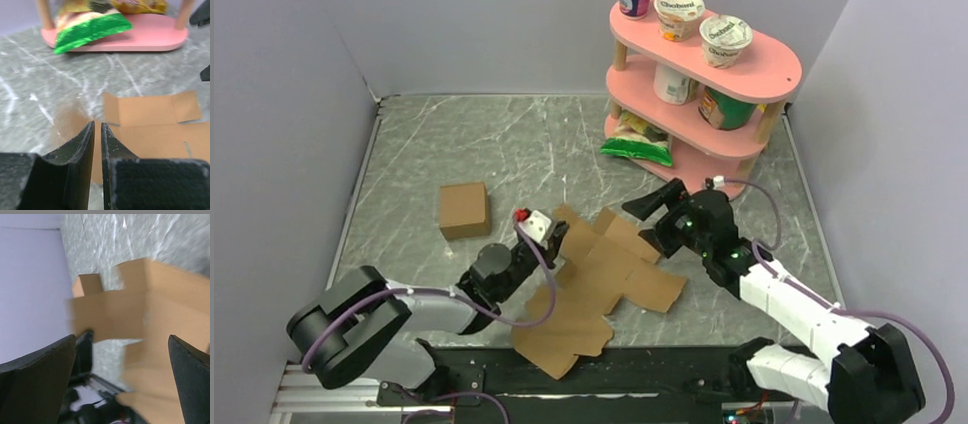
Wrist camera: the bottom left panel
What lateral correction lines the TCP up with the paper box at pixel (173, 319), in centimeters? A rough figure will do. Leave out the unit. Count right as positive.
+8

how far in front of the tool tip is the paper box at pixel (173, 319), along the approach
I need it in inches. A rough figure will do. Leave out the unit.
4

